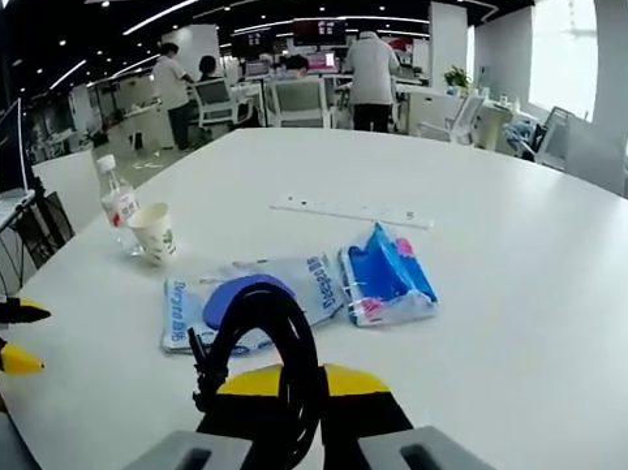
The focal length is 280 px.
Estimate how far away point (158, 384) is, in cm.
23.6
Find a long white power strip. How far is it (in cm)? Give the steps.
Pixel: (289, 202)
Edge pixels: (277, 200), (432, 221)
Size in the image = √((432 - 277)² + (221 - 200)²) = 156 px
True size ≈ 28.8 cm
Distance from the camera = focal length × true size / size in the image = 280 × 28.8 / 156 = 51.7 cm
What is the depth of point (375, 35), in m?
1.799
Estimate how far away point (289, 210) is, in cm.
49.1
